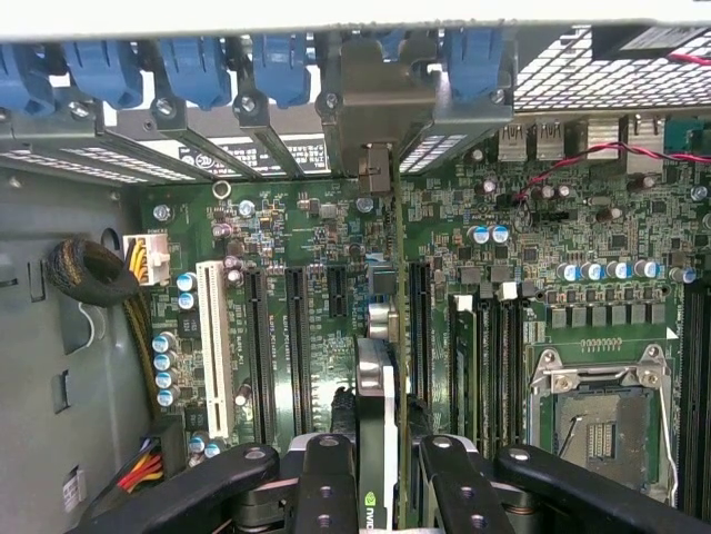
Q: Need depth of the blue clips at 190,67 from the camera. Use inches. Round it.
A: 4 in.
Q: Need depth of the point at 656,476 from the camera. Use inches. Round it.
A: 9 in.
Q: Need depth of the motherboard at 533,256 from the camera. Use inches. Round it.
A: 9 in.
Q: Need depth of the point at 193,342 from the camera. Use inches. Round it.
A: 9 in.
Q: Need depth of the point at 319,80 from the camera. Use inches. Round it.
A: 4 in.
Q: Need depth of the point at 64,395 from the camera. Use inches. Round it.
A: 6 in.
